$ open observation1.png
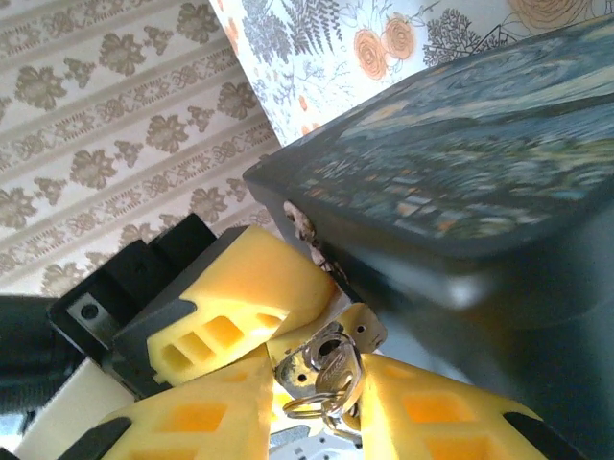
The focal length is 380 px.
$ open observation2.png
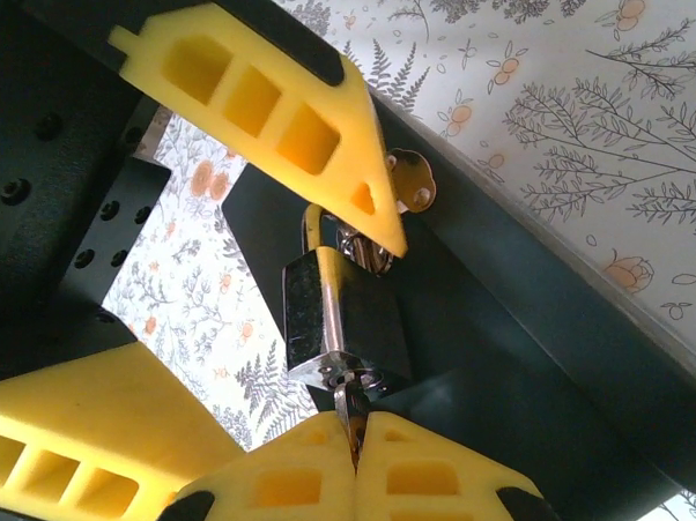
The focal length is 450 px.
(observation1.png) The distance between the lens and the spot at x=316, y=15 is 32.6 centimetres.
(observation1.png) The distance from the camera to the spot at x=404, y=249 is 7.1 centimetres.
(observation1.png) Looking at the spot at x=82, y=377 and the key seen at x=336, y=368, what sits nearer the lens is the key seen at x=336, y=368.
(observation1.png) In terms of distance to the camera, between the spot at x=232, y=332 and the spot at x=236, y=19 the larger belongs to the spot at x=236, y=19.
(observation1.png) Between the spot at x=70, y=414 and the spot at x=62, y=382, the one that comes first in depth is the spot at x=70, y=414.
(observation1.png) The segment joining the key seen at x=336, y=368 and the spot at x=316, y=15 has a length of 32.4 centimetres.
